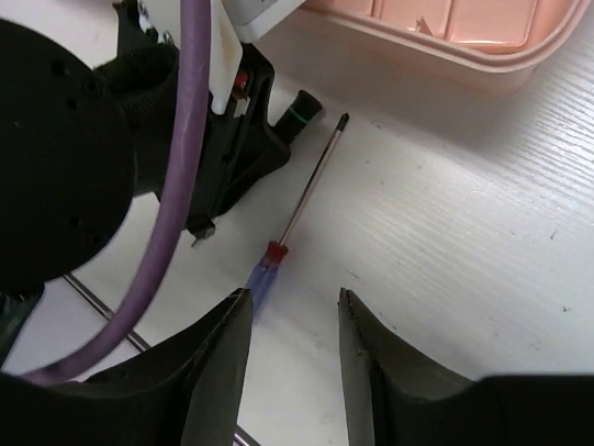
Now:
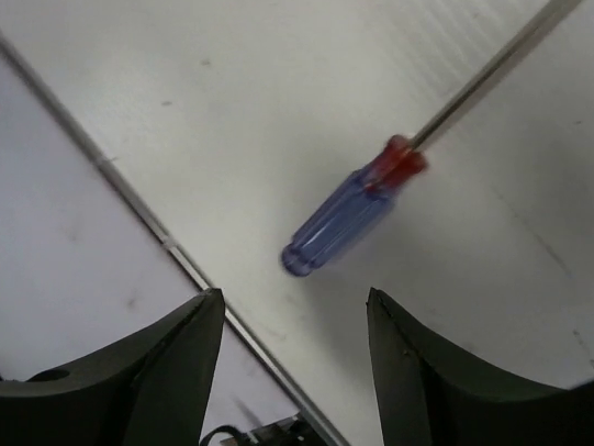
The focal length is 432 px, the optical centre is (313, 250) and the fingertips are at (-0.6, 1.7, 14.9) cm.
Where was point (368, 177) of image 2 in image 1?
[264, 263]
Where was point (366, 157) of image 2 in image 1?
[260, 256]
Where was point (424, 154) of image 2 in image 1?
[285, 245]
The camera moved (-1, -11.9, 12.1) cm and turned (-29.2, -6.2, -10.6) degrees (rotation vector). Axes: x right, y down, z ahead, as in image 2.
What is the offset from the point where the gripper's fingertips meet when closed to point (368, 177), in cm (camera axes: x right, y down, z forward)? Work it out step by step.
In image 1: (264, 263)
Lens distortion: small
Corrected for the turn = (264, 263) rotated by (29.2, 6.2, 10.6) degrees = (329, 21)
Parallax in y = 21 - 177 = -156 px
Pixels from centre = 21 - 250 = -229 px
Depth = (focal length * move down - pixels from centre * move ahead) / parallax = (432 * (-11.9) - (-229) * 12.1) / (-156) = (-5140.8 - (-2770.9)) / (-156) = -2369.9 / (-156) = 15.2 cm
Right of the camera = (x - centre x) * depth / focal length = (368 - 313) * 15.2 / 432 = 1.9 cm
Down from the camera = (y - centre y) * depth / focal length = (177 - 250) * 15.2 / 432 = -2.6 cm
Offset = (right, down, depth) - fingertips = (1.9, -2.6, 15.2) - (-0.6, 1.7, 14.9) = (2.5, -4.3, 0.3) cm
Between the fingers? no
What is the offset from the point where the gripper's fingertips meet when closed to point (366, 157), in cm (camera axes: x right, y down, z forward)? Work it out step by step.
In image 1: (260, 256)
Lens distortion: small
Corrected for the turn = (260, 256) rotated by (29.2, 6.2, 10.6) degrees = (326, 11)
Parallax in y = 11 - 157 = -146 px
Pixels from centre = 11 - 250 = -239 px
Depth = (focal length * move down - pixels from centre * move ahead) / parallax = (432 * (-11.9) - (-239) * 12.1) / (-146) = (-5140.8 - (-2891.9)) / (-146) = -2248.9 / (-146) = 15.4 cm
Right of the camera = (x - centre x) * depth / focal length = (366 - 313) * 15.4 / 432 = 1.9 cm
Down from the camera = (y - centre y) * depth / focal length = (157 - 250) * 15.4 / 432 = -3.3 cm
Offset = (right, down, depth) - fingertips = (1.9, -3.3, 15.4) - (-0.6, 1.7, 14.9) = (2.5, -5.0, 0.5) cm
Between the fingers? no
